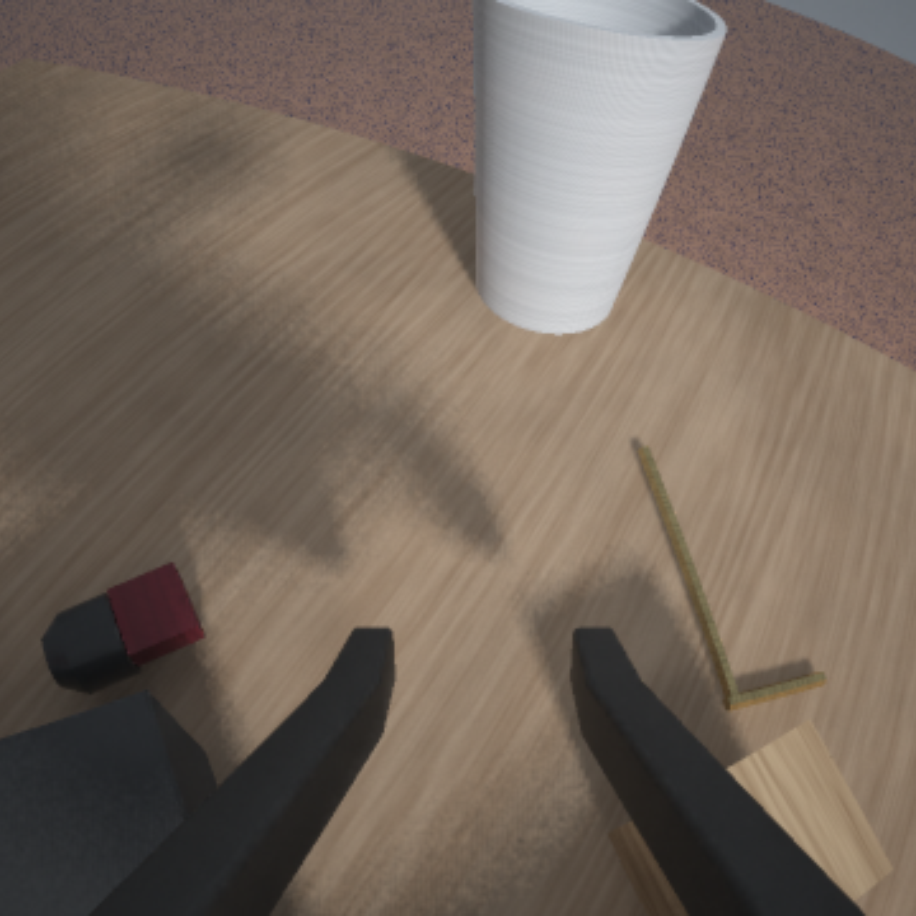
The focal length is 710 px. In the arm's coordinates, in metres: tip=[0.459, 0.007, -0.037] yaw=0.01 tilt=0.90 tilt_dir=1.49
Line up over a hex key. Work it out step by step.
Hex key: pixel (706, 611)
Where the gripper would land if lowered vertically: (468, 706)
Error right in the image ≈ 0.060 m
Error up in the image ≈ 0.024 m
Image right, in the arm's axes = (cos(yaw), sin(yaw)) = (cos(0.01), sin(0.01)) = (1.000, 0.010)
Image up, in the arm's axes = (-sin(yaw), cos(yaw)) = (-0.010, 1.000)
Move = error right * image right + error up * image up = 0.060 * (1.000, 0.010) + 0.024 * (-0.010, 1.000) = (0.060, 0.025) m
Target = tip + move = (0.459, 0.007) + (0.060, 0.025) = (0.519, 0.032) m
Length of the move = sqrt(0.060^2 + 0.025^2) = 0.065 m
Lined up already (within 0.02 m)? 0.065 >= 0.02, so no
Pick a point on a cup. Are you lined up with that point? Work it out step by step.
Cup: pixel (576, 143)
Where the gripper would land if lowered vertically: (468, 706)
Error right in the image ≈ 0.021 m
Error up in the image ≈ 0.120 m
Image right, in the arm's axes = (cos(yaw), sin(yaw)) = (cos(0.01), sin(0.01)) = (1.000, 0.010)
Image up, in the arm's axes = (-sin(yaw), cos(yaw)) = (-0.010, 1.000)
Move = error right * image right + error up * image up = 0.021 * (1.000, 0.010) + 0.120 * (-0.010, 1.000) = (0.020, 0.120) m
Target = tip + move = (0.459, 0.007) + (0.020, 0.120) = (0.479, 0.127) m
Length of the move = sqrt(0.020^2 + 0.120^2) = 0.122 m
Lined up (within 0.02 m)? 0.122 >= 0.02, so no
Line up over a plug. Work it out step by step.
Plug: pixel (120, 632)
Where the gripper would land if lowered vertically: (468, 706)
Error right in the image ≈ -0.079 m
Error up in the image ≈ 0.006 m
Image right, in the arm's axes = (cos(yaw), sin(yaw)) = (cos(0.01), sin(0.01)) = (1.000, 0.010)
Image up, in the arm's axes = (-sin(yaw), cos(yaw)) = (-0.010, 1.000)
Move = error right * image right + error up * image up = -0.079 * (1.000, 0.010) + 0.006 * (-0.010, 1.000) = (-0.079, 0.005) m
Target = tip + move = (0.459, 0.007) + (-0.079, 0.005) = (0.380, 0.012) m
Length of the move = sqrt((-0.079)^2 + 0.005^2) = 0.079 m
Lined up already (within 0.02 m)? 0.079 >= 0.02, so no
